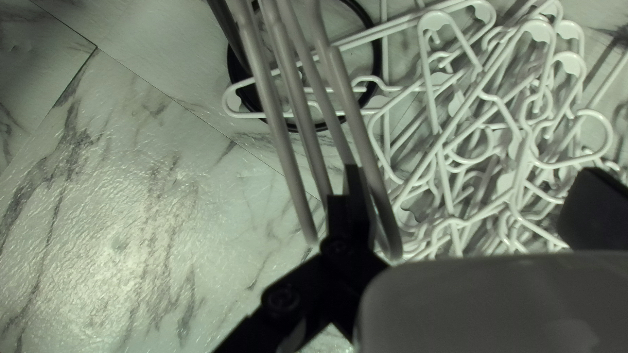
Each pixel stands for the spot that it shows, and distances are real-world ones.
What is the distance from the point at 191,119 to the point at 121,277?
0.176 meters

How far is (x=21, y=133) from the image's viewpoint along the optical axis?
37.3cm

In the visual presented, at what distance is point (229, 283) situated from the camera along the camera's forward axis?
0.362 meters

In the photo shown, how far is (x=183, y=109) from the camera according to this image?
1.228ft

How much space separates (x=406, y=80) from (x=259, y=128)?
161 millimetres

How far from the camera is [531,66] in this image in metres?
0.372

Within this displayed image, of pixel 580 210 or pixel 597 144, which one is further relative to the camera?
pixel 597 144

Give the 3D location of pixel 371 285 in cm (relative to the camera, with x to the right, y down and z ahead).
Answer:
(1.3, 2.3, 8.3)

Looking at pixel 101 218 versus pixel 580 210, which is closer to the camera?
pixel 580 210

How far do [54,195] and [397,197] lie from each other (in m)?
0.348

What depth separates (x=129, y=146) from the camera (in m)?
0.372

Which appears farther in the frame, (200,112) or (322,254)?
(200,112)

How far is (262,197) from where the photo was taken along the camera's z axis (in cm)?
36.7

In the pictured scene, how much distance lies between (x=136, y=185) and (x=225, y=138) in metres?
0.102

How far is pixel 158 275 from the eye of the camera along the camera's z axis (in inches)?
14.29

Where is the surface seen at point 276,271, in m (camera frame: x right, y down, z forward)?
(-0.038, 0.086, 0.362)

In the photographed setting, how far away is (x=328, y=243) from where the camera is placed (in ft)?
0.358
